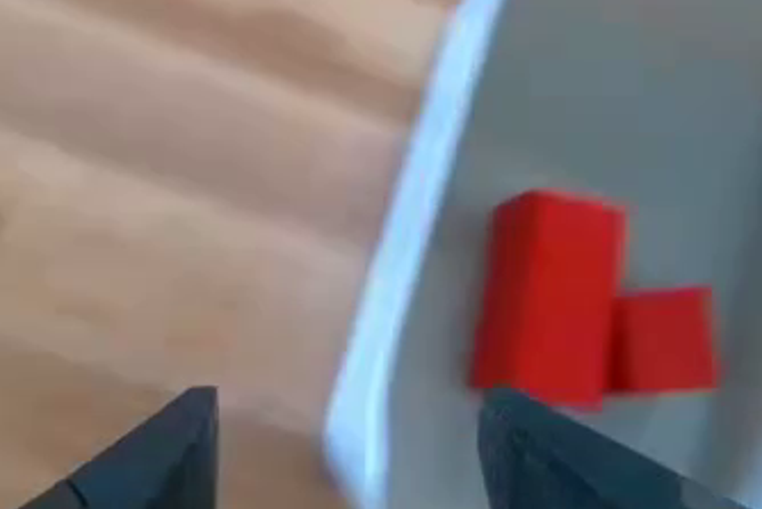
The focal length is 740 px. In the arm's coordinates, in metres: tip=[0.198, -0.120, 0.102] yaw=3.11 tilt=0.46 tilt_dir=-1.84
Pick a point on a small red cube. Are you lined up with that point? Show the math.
Small red cube: at (667, 364)
Spot straight below the gripper: (278, 380)
Error right in the picture ≈ 0.114 m
Error up in the picture ≈ 0.007 m
Picture right, in the arm's axes = (cos(yaw), sin(yaw)) = (cos(3.11), sin(3.11)) = (-1.000, 0.032)
Picture up, in the arm's axes = (-sin(yaw), cos(yaw)) = (-0.032, -1.000)
Move = error right × picture right + error up × picture up = 0.114 × (-1.000, 0.032) + 0.007 × (-0.032, -1.000) = (-0.114, -0.003) m
Target = tip + move = (0.198, -0.120) + (-0.114, -0.003) = (0.084, -0.123) m
Distance to move = √((-0.114)² + (-0.003)²) = 0.114 m
Lined up (within 0.02 m)? 0.114 ≥ 0.02, so no
